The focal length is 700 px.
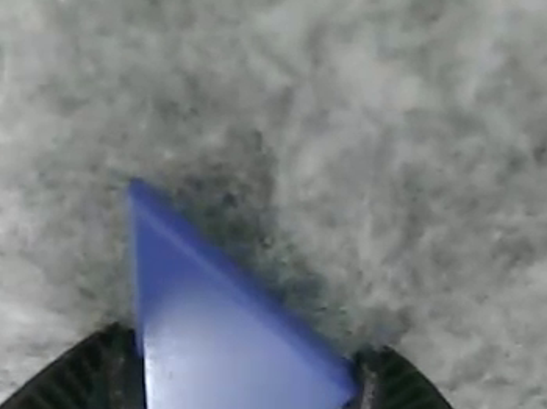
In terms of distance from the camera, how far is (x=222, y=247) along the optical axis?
103 millimetres

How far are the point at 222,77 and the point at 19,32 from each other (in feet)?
0.085

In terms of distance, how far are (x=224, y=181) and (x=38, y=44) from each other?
0.099ft

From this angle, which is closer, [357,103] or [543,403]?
[357,103]

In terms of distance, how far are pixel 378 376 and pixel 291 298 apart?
0.058 feet

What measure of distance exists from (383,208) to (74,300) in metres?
0.049

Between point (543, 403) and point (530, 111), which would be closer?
point (530, 111)

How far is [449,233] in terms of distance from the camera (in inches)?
4.10

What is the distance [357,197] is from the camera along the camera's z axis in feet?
0.329

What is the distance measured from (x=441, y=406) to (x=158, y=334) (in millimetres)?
42

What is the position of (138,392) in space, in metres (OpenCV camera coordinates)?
(-0.021, 0.029, 0.107)

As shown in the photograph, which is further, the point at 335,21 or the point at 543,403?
the point at 543,403

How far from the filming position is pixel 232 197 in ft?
0.327

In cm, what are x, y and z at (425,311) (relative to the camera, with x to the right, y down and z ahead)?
(2.4, 1.7, 11.1)

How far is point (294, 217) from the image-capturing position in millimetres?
101

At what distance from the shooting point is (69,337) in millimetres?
110

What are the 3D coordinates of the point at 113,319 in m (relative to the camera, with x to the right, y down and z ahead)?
(-0.025, 0.018, 0.108)

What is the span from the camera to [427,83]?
93mm

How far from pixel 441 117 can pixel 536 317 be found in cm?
3.9

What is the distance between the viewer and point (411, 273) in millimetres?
107

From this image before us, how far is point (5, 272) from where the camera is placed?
0.103 m
